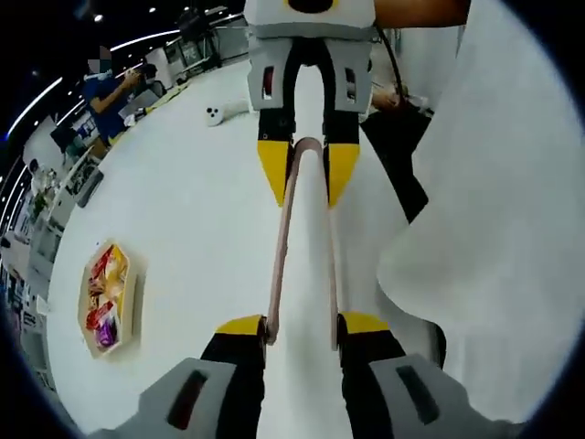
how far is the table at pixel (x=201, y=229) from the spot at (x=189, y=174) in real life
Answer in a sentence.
The distance from the spot at (x=189, y=174) to the table at pixel (x=201, y=229) is 14.3 cm.
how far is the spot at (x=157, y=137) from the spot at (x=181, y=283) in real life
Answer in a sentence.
The distance from the spot at (x=181, y=283) to the spot at (x=157, y=137) is 55.1 cm.
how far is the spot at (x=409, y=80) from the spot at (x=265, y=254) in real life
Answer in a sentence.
The distance from the spot at (x=265, y=254) to the spot at (x=409, y=80) is 138.3 cm.
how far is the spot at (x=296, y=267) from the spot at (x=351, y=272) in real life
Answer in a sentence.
The distance from the spot at (x=351, y=272) to the spot at (x=296, y=267) is 5.7 cm.
